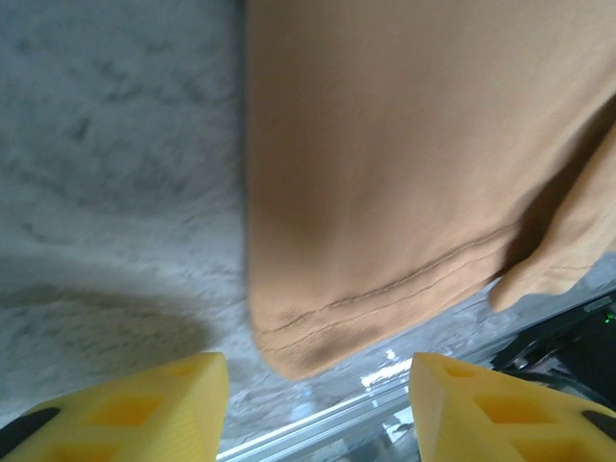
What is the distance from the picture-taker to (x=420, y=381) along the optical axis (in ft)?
0.278

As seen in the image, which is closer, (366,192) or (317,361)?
(366,192)

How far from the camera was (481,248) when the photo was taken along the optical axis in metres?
0.118

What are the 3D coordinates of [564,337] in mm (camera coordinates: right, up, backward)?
(224, -94, -332)

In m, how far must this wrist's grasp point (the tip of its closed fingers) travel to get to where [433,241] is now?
0.045

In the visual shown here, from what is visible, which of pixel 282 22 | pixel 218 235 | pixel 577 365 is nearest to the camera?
pixel 282 22

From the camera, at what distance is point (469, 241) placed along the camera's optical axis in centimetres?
11.2

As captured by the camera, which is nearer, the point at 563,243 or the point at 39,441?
the point at 39,441

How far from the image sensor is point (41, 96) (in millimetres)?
42

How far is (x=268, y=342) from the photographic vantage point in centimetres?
10.2

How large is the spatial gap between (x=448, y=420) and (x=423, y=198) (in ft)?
0.148

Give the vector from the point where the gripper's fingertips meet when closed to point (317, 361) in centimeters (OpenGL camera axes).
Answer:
(0.0, -0.7, -2.8)

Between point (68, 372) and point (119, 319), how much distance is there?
19 mm

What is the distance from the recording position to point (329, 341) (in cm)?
11.5

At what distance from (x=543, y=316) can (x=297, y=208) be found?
0.286 meters

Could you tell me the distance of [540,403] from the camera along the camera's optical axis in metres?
0.065

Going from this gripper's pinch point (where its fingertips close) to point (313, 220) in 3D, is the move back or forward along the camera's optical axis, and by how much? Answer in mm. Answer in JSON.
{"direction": "back", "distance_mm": 18}

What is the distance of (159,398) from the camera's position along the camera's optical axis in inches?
2.72

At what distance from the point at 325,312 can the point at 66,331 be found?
0.195 feet

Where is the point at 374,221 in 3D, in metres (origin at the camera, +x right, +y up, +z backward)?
(0.014, 0.002, -0.083)

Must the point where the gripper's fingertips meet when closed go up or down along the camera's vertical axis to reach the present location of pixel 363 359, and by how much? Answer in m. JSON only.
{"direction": "down", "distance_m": 0.019}

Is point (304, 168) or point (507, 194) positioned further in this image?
point (507, 194)

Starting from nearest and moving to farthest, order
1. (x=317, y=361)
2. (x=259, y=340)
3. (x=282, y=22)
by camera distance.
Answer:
(x=282, y=22) < (x=259, y=340) < (x=317, y=361)

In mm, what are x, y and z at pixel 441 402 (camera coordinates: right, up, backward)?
(24, -33, -71)

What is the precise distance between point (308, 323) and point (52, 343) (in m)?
0.058

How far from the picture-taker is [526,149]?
0.089 m

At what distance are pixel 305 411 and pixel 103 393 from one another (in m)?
0.125
